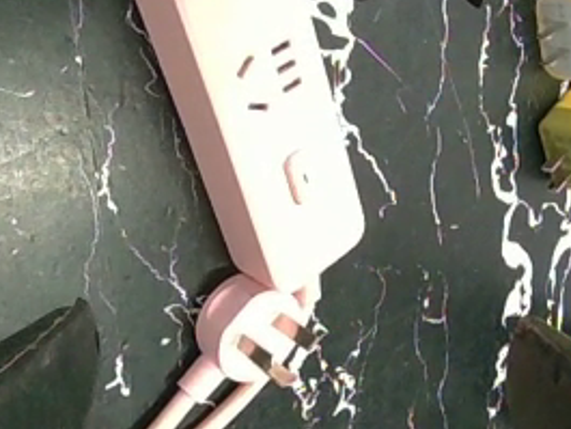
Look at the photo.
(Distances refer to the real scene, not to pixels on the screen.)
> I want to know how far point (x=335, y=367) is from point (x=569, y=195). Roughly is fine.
about 169 millimetres
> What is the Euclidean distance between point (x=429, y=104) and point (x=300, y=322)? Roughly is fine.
about 110 millimetres
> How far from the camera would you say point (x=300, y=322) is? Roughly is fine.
about 304 millimetres
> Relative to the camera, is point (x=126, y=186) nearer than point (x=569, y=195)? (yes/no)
yes
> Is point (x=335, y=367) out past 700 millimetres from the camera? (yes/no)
no
